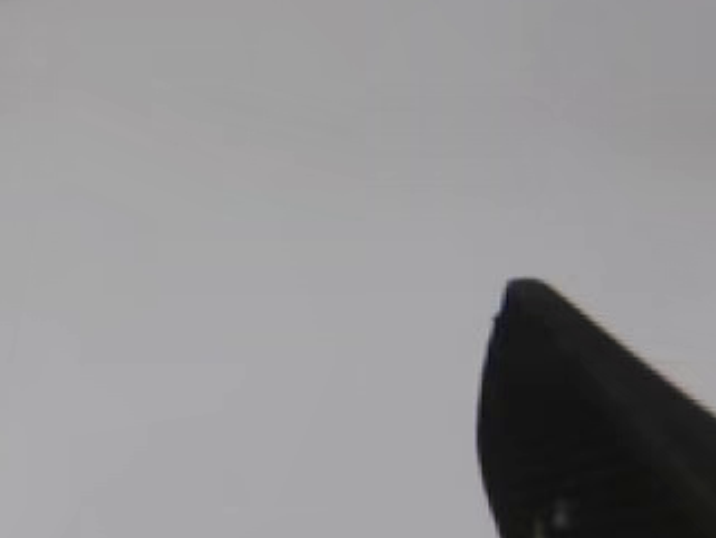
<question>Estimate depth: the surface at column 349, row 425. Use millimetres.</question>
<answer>Maybe 364 mm.</answer>
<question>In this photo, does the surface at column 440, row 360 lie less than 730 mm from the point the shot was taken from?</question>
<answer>yes</answer>
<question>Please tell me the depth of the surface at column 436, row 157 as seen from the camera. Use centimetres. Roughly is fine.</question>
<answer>The surface at column 436, row 157 sits about 43 cm away.</answer>
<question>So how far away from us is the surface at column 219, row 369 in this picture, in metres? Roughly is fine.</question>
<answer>It's about 0.37 m away.</answer>
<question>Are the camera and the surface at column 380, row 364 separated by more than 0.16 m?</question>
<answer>yes</answer>
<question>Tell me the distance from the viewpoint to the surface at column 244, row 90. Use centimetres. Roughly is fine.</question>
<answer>About 43 cm.</answer>
